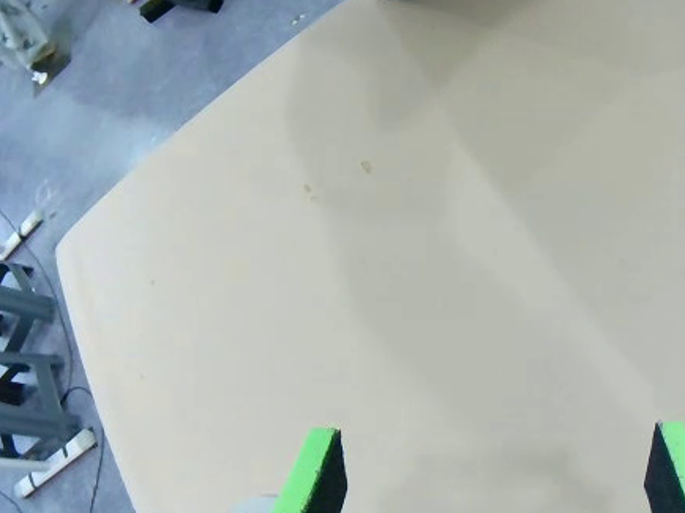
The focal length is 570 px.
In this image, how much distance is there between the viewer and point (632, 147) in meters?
0.39

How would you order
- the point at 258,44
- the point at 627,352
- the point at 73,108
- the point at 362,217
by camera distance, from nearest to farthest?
1. the point at 627,352
2. the point at 362,217
3. the point at 258,44
4. the point at 73,108

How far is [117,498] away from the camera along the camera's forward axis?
1.53m

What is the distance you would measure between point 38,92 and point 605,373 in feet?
8.35

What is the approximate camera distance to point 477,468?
38.5cm

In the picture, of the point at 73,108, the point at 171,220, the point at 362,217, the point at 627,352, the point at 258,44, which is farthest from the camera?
the point at 73,108

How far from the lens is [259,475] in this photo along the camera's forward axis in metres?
0.45

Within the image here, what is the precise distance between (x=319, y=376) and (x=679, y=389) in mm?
274

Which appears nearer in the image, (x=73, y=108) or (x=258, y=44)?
(x=258, y=44)

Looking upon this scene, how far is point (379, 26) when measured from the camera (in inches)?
20.45

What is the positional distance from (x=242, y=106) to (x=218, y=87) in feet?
4.21

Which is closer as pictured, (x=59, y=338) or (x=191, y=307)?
(x=191, y=307)

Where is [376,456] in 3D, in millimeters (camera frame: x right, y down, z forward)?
(24, 153, 418)

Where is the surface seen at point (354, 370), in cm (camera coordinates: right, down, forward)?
(0.8, 8.9, 44.3)

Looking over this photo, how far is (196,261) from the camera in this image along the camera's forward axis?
1.756 feet

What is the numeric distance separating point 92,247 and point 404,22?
0.41 meters

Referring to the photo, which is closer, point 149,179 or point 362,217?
point 362,217

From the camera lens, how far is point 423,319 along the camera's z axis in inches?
16.91

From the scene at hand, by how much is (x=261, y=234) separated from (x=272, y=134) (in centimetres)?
9.9

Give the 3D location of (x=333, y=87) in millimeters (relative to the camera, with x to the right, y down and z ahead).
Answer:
(-10, -158, 521)

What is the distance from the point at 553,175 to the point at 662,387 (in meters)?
0.18

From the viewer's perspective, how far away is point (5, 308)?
1.63 m

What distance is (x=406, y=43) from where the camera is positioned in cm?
50.1
